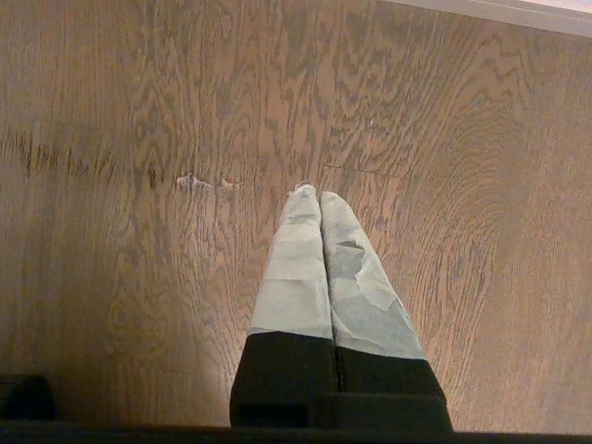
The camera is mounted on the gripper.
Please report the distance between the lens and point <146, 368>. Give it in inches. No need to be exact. 23 inches
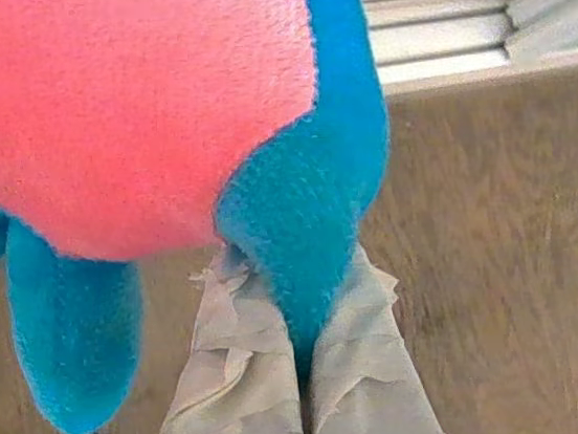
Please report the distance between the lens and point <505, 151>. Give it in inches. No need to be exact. 37 inches
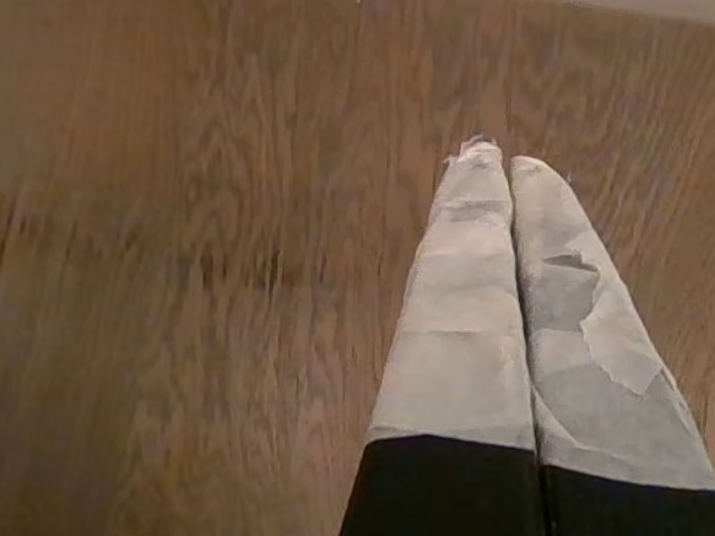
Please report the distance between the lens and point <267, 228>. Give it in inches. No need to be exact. 26 inches
